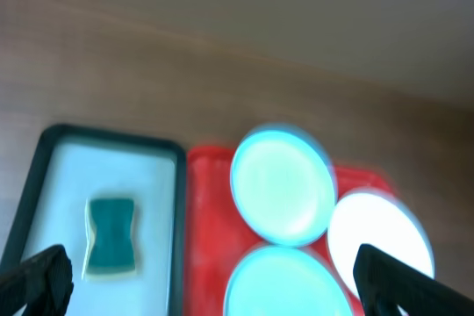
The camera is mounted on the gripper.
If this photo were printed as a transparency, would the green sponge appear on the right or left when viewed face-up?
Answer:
left
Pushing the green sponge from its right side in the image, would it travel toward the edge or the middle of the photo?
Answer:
the edge
